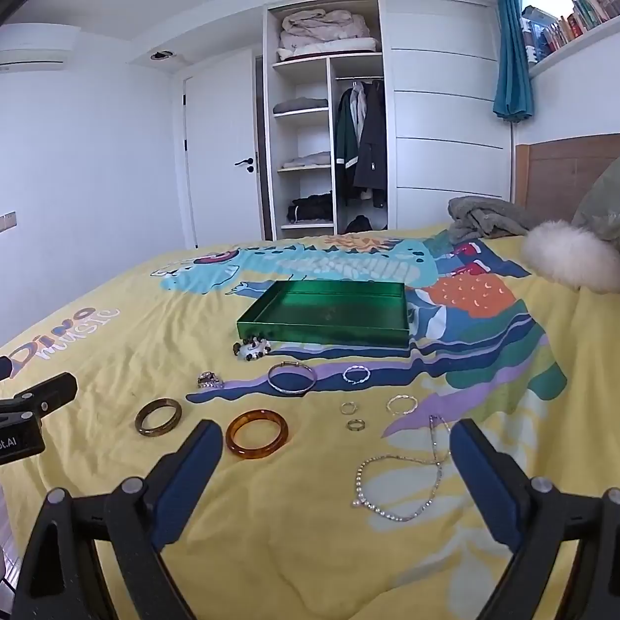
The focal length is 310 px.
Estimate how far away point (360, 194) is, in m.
1.762
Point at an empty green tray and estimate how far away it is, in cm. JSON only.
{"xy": [321, 334], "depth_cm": 50.8}
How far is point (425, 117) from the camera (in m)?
1.329
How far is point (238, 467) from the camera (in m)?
0.297
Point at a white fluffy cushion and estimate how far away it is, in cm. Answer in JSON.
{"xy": [572, 261], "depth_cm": 41.8}
